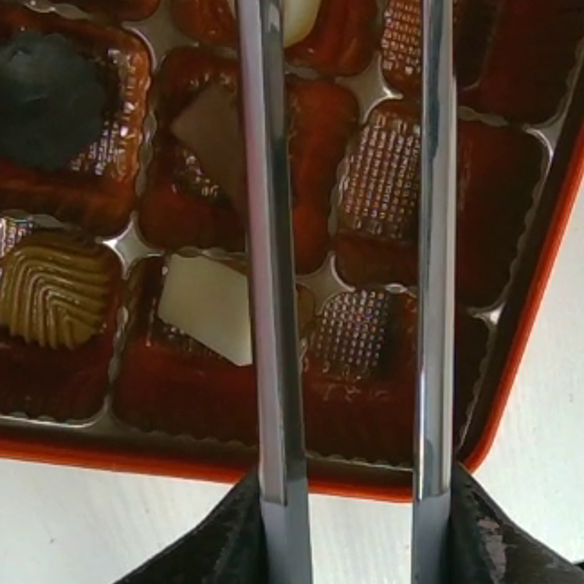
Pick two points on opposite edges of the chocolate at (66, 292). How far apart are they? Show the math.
True size ≈ 2.5 cm
Endpoints: (0, 279), (106, 300)
Apparent size = √((106 − 0)² + (300 − 279)²) = 108 px
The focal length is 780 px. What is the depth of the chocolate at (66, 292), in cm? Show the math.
Depth = focal length × true size / apparent size = 780 × 2.5 / 108 = 18.1 cm
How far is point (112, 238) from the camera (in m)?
0.17
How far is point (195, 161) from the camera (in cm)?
18.1
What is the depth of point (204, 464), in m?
0.18
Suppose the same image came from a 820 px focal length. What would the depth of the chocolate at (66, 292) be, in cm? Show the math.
Depth = focal length × true size / apparent size = 820 × 2.5 / 108 = 19.0 cm
